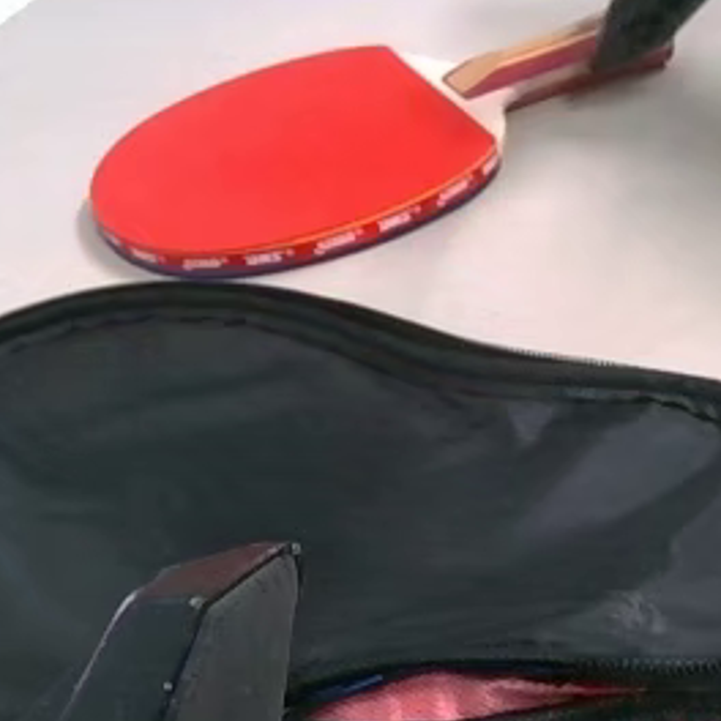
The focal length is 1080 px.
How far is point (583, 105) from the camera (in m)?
0.441
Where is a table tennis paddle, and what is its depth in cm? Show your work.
Position in the image: (318, 157)
Endpoints: (97, 219), (667, 57)
Span in pixels = sqrt((667 - 97)**2 + (219 - 57)**2) = 593 px
Physical span ~ 24.0 cm
Distance = focal length * physical span / span in pixels = 1080 * 24.0 / 593 = 43.7 cm
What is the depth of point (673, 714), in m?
0.202
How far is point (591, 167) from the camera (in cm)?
39.7
